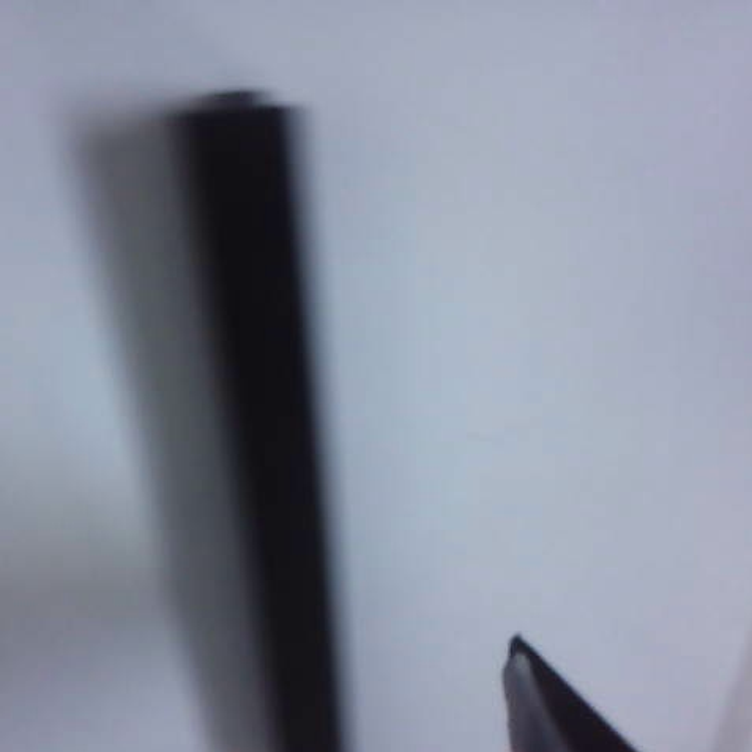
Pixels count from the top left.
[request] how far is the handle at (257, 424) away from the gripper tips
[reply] I estimate 33 millimetres.
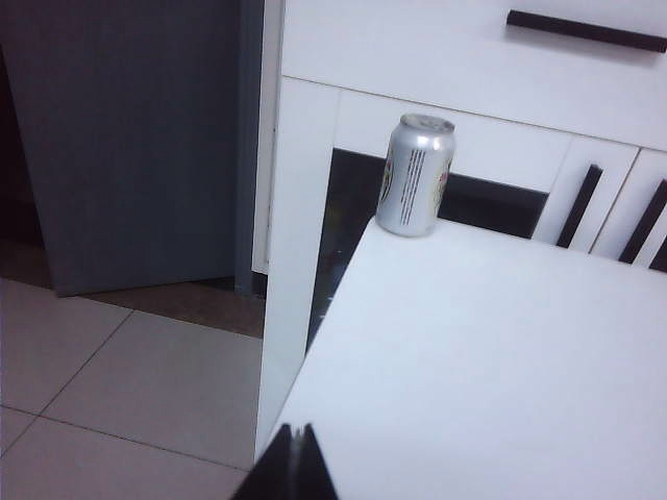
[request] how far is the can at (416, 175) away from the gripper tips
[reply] I estimate 389 millimetres.
